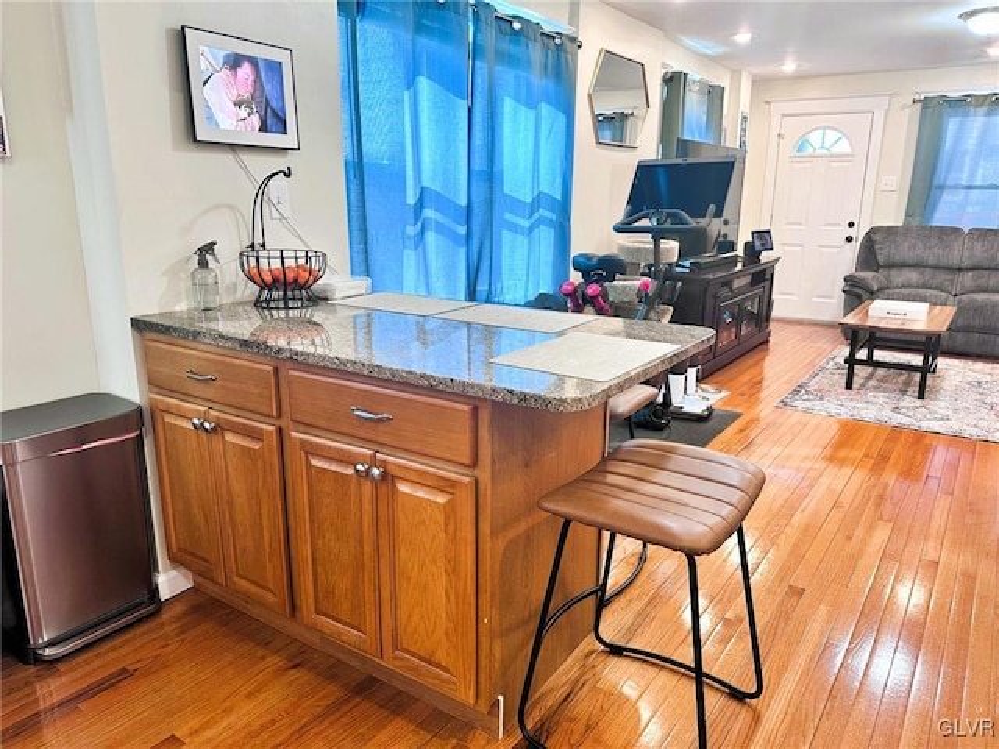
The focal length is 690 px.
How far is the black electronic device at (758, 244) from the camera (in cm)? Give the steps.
Edges: (757, 229), (757, 263)
True span: about 27.0 cm
Span in the image = 263 - 229 = 34 px
Depth = focal length * true span / span in the image = 690 * 27.0 / 34 = 547.9 cm
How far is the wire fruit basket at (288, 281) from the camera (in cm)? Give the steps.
Edges: (240, 270), (326, 270)
True span: about 27.6 cm
Span in the image = 326 - 240 = 86 px
Depth = focal length * true span / span in the image = 690 * 27.6 / 86 = 221.4 cm
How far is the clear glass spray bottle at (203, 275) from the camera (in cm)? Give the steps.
Edges: (202, 244), (207, 310)
True span: about 20.1 cm
Span in the image = sqrt((207 - 202)^2 + (310 - 244)^2) = 66 px
Depth = focal length * true span / span in the image = 690 * 20.1 / 66 = 210.1 cm
